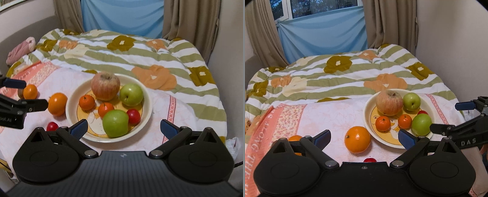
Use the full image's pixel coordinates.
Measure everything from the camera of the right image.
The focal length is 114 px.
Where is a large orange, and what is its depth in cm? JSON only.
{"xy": [357, 141], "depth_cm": 22.2}
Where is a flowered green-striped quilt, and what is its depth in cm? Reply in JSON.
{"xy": [336, 79], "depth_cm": 78.8}
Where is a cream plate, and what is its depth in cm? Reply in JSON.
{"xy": [368, 109], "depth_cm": 31.2}
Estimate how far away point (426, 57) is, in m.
1.084
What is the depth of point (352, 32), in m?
1.219
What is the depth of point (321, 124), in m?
0.311
